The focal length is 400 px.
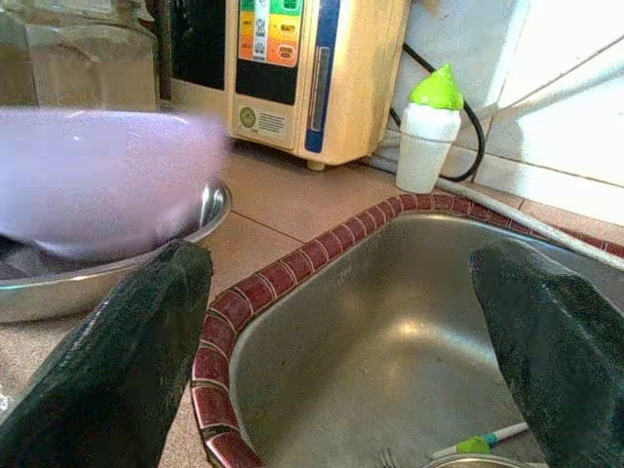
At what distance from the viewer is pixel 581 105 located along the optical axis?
0.383 meters

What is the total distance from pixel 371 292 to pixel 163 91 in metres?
0.325

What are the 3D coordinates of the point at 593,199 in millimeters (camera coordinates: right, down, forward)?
(289, -31, 399)

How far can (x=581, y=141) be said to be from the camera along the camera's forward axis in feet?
1.284

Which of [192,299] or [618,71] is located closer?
[192,299]

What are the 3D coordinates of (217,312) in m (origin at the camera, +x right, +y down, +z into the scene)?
(-0.045, 0.040, 0.189)

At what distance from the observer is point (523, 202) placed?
0.417 m

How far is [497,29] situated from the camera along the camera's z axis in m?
0.402

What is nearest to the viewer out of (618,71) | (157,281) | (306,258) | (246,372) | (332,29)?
(157,281)

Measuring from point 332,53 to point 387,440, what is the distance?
0.322 metres

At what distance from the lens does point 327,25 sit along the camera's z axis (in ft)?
1.059

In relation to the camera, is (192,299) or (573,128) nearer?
(192,299)

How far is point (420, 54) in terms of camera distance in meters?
0.447

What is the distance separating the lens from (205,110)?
0.420 meters

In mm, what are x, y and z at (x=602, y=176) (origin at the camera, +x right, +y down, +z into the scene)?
(292, -53, 391)

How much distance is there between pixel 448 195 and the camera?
0.398m

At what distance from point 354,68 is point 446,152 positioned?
11.8 centimetres

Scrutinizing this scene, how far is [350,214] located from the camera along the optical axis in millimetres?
324

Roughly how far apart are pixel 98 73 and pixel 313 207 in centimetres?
22.1

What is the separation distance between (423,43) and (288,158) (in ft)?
0.668

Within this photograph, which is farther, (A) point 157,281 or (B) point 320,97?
(B) point 320,97

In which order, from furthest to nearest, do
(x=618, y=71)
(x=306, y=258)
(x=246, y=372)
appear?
1. (x=618, y=71)
2. (x=306, y=258)
3. (x=246, y=372)

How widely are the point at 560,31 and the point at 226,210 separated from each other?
1.225ft
